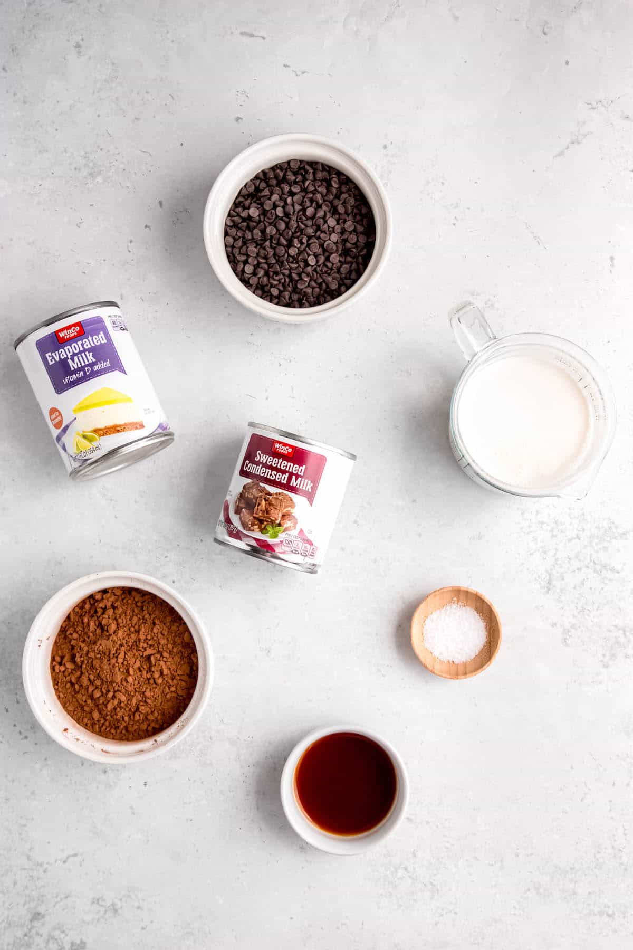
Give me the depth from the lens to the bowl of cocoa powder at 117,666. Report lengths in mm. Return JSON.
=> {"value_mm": 528}
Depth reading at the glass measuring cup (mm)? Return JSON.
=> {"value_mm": 550}
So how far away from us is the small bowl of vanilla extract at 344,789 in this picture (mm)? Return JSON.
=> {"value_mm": 560}
